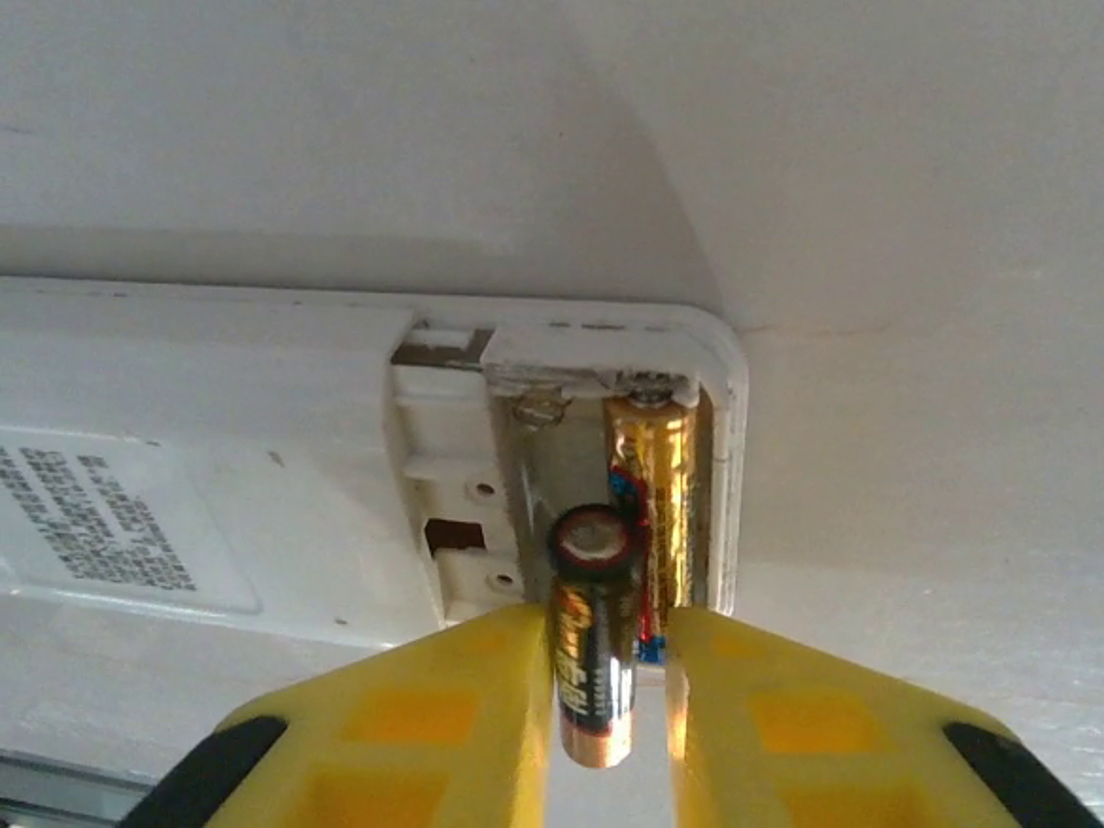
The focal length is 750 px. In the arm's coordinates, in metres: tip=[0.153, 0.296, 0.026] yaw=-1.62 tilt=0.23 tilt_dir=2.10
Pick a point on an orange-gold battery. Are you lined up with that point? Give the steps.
Orange-gold battery: at (653, 435)
Where the gripper would land: (611, 640)
Gap right in the image ≈ 0.004 m
Gap up in the image ≈ 0.033 m
Image right, in the arm's axes = (cos(yaw), sin(yaw)) = (cos(-1.62), sin(-1.62)) = (-0.049, -0.999)
Image up, in the arm's axes = (-sin(yaw), cos(yaw)) = (0.999, -0.049)
Move = gap right × image right + gap up × image up = 0.004 × (-0.049, -0.999) + 0.033 × (0.999, -0.049) = (0.033, -0.006) m
New position = tip + move = (0.153, 0.296) + (0.033, -0.006) = (0.186, 0.290) m
Distance to move = √(0.033² + (-0.006)²) = 0.034 m
Lined up (within 0.02 m)? 0.034 ≥ 0.02, so no
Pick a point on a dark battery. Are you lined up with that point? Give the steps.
Dark battery: at (594, 543)
Where the gripper would land: (611, 640)
Gap right in the image ≈ -0.001 m
Gap up in the image ≈ 0.021 m
Image right, in the arm's axes = (cos(yaw), sin(yaw)) = (cos(-1.62), sin(-1.62)) = (-0.049, -0.999)
Image up, in the arm's axes = (-sin(yaw), cos(yaw)) = (0.999, -0.049)
Move = gap right × image right + gap up × image up = -0.001 × (-0.049, -0.999) + 0.021 × (0.999, -0.049) = (0.021, 0.000) m
New position = tip + move = (0.153, 0.296) + (0.021, 0.000) = (0.174, 0.296) m
Distance to move = √(0.021² + 0.000²) = 0.021 m
Lined up (within 0.02 m)? 0.021 ≥ 0.02, so no
